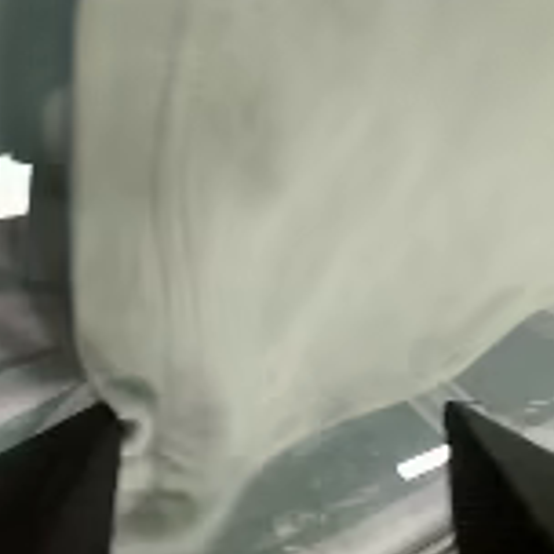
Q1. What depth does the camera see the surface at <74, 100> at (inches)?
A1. 5.2 inches

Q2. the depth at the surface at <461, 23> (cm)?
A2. 17.6 centimeters

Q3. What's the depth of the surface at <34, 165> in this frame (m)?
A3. 0.135 meters

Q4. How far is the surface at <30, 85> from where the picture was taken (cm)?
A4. 12.6 centimeters

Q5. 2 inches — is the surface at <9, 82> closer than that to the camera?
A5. nope

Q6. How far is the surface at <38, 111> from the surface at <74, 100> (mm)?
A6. 6 millimeters

